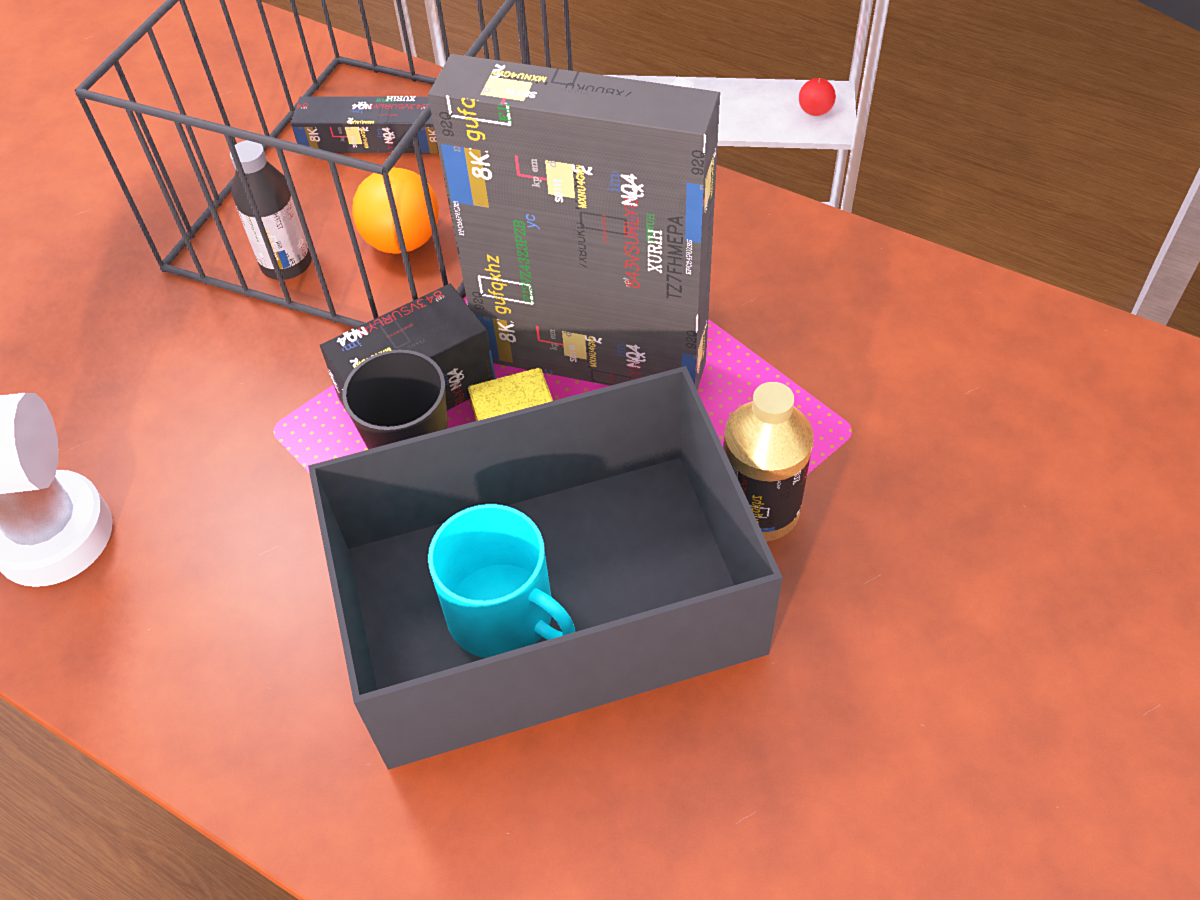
I want to know how far the cup at 395,397 is from pixel 832,165. Answer in cm.
=> 186.1
What's the distance to the box at 581,215 from the camera position in cm?
=> 90.3
Tell me the depth offset from pixel 597,76 to the cup at 395,397. Answer in cm.
=> 13.4
